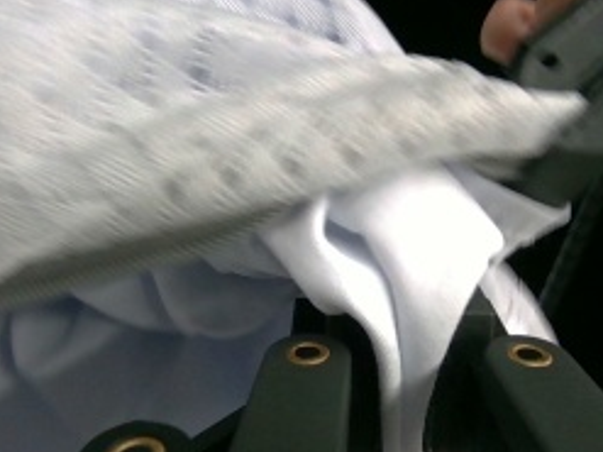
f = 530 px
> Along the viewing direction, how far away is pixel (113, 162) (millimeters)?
84 mm.
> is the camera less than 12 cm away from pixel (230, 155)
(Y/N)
Y.
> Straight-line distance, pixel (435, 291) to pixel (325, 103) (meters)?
0.03 m.
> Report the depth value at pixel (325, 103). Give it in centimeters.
8 cm.
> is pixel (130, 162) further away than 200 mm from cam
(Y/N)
N.
